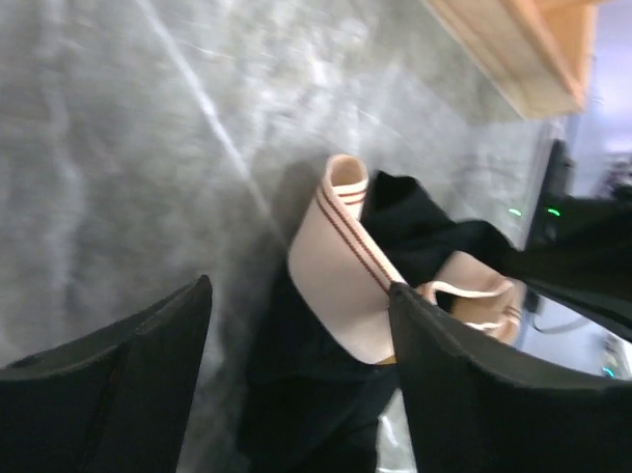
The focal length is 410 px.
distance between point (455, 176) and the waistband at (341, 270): 7.6 in
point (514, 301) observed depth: 9.1 in
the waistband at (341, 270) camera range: 6.2 in
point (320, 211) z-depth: 6.4 in
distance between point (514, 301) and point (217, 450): 6.9 in
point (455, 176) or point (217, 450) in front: Point (217, 450)
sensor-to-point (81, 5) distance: 5.2 in
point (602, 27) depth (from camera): 21.1 in
